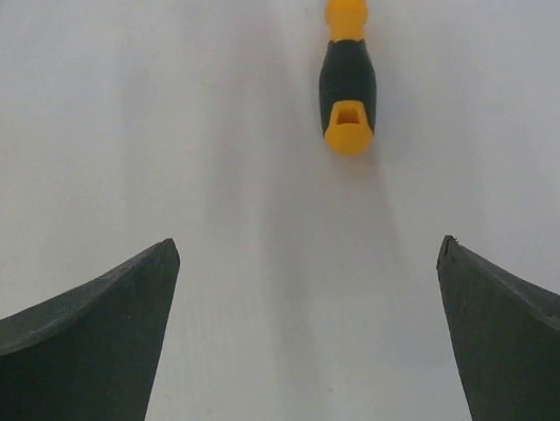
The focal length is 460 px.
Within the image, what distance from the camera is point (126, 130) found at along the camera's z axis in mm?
277

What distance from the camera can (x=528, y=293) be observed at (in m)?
0.098

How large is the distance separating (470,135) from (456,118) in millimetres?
12

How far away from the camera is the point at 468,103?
0.791ft

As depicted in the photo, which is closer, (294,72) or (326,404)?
(326,404)

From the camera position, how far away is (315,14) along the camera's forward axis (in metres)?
0.283

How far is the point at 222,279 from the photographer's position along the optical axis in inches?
9.13

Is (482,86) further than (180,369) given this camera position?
Yes

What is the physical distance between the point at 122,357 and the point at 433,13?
0.839 feet

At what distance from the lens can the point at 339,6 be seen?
0.253m

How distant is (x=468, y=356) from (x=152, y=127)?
0.217 m

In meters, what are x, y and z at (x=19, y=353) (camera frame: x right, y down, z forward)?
(-0.039, 0.021, 0.072)

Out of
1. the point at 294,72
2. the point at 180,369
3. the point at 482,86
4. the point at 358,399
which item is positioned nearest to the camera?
the point at 358,399

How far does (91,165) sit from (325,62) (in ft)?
0.483

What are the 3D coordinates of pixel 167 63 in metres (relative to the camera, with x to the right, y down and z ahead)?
(-0.070, -0.093, 0.290)

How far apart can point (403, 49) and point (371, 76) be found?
4.8 centimetres

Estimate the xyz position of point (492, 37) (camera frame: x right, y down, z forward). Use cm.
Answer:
(12.4, -10.0, 25.3)

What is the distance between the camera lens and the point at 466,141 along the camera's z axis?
0.233 metres

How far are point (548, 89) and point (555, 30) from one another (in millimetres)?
42

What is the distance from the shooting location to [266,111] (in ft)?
0.864

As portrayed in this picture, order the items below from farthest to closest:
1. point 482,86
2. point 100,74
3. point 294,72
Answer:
point 100,74
point 294,72
point 482,86

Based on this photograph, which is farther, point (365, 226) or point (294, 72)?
point (294, 72)

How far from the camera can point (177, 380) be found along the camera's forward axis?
21.9cm
